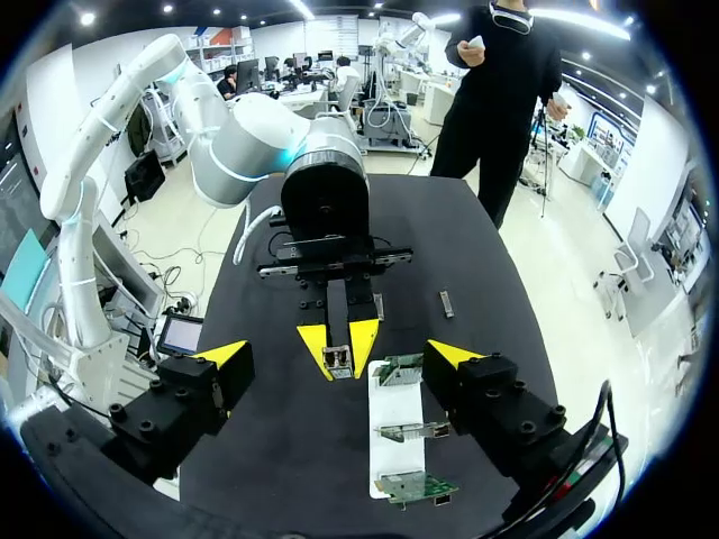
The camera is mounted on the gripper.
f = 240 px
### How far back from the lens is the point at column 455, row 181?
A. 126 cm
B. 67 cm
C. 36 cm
B.

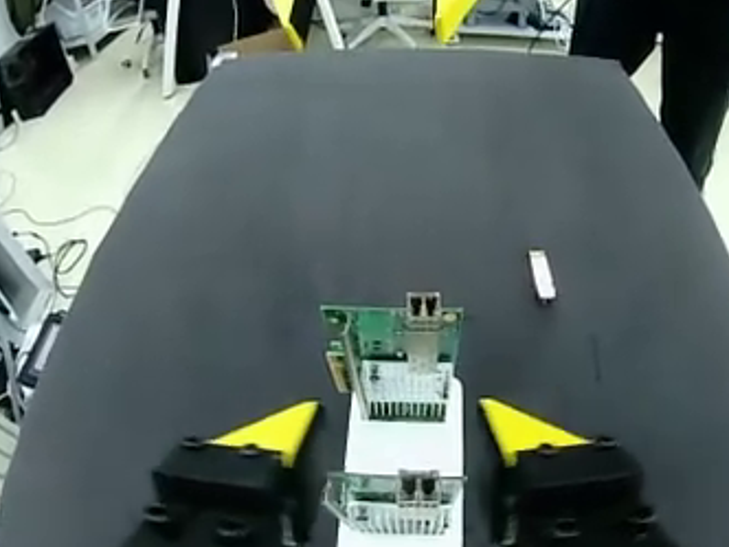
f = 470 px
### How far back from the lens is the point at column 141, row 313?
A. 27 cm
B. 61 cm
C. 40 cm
C.

